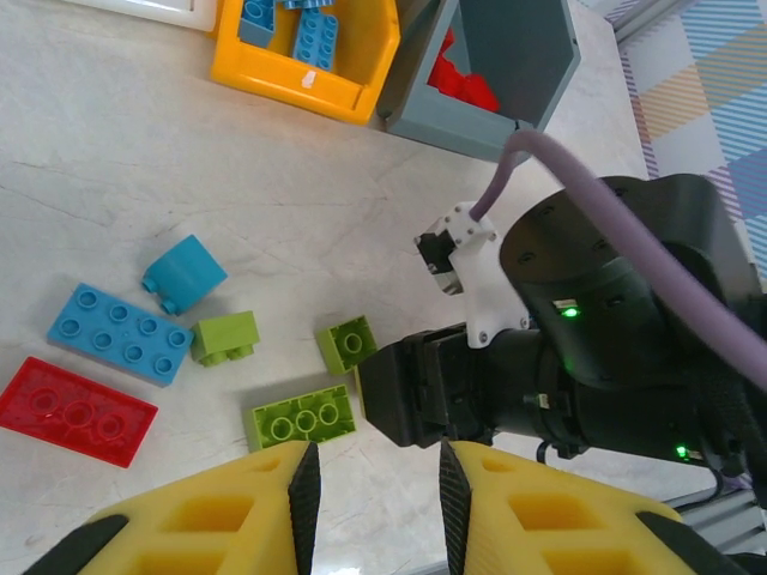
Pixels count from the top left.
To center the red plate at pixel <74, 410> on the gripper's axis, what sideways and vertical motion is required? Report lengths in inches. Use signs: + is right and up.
-5.7, -3.1
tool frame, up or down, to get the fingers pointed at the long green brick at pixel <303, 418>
down
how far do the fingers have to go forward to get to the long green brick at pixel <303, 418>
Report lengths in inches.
6.3
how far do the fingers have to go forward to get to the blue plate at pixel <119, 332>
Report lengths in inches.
5.6
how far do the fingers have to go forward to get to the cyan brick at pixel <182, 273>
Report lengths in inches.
6.8
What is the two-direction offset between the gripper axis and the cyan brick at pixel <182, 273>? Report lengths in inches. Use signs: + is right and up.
-4.3, -1.4
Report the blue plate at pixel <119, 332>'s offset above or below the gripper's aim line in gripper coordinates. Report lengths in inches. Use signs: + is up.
-2.2
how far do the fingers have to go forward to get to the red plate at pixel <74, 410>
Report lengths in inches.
4.2
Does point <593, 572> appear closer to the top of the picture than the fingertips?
no
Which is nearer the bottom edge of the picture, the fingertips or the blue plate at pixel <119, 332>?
the fingertips
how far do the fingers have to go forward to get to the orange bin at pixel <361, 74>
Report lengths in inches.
12.9
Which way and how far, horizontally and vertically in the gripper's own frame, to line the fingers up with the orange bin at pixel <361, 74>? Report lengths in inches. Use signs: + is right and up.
-0.5, 2.5
